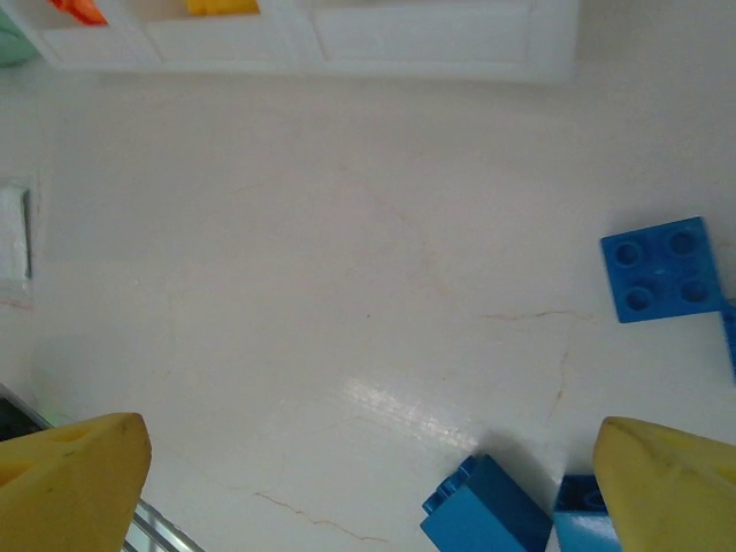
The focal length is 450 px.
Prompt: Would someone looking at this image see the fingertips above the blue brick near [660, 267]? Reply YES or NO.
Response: NO

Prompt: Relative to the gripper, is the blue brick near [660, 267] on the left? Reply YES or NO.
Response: NO

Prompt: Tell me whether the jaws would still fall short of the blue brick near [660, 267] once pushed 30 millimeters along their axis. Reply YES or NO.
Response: YES

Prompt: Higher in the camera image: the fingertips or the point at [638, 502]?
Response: the fingertips

